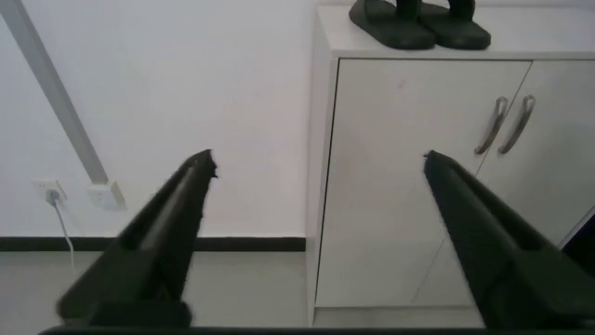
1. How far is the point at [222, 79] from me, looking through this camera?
From the lens, the point at [222, 79] is about 0.532 m away.
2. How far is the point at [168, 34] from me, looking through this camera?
From the lens, the point at [168, 34] is about 0.485 m away.
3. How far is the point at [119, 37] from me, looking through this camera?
From the lens, the point at [119, 37] is about 0.485 m away.
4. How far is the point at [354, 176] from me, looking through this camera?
From the lens, the point at [354, 176] is about 0.384 m away.
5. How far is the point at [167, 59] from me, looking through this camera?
From the lens, the point at [167, 59] is about 0.508 m away.
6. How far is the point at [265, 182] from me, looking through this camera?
From the lens, the point at [265, 182] is about 0.673 m away.
